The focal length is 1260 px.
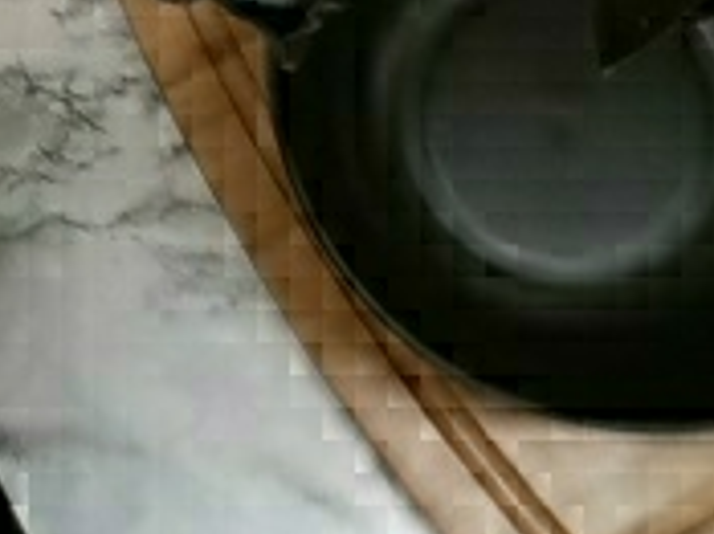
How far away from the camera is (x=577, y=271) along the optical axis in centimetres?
35.0

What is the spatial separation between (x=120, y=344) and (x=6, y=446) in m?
0.043

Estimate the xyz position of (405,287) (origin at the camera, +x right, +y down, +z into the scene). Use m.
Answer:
(0.012, 0.005, 0.316)

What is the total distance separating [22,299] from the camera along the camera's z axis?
1.160ft

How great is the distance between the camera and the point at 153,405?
353mm

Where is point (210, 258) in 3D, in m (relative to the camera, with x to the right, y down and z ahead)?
(-0.042, -0.002, 0.359)

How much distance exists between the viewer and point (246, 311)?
0.358 meters

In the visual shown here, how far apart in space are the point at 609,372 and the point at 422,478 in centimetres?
5.9

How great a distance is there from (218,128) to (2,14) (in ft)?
0.253

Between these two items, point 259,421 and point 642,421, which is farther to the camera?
point 259,421

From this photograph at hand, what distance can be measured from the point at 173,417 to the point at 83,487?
0.032 meters

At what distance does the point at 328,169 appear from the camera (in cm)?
31.1

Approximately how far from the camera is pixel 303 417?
0.356 m

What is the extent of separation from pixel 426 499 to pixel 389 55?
12.1 centimetres

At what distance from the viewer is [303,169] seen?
28.8 centimetres

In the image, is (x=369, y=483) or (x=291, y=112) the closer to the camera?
(x=291, y=112)

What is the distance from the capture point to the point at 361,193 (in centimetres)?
32.7

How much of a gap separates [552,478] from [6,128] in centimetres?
18.3

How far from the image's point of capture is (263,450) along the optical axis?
354mm

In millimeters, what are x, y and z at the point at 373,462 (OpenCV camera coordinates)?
(4, 55, 357)

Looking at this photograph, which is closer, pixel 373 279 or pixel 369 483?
pixel 373 279
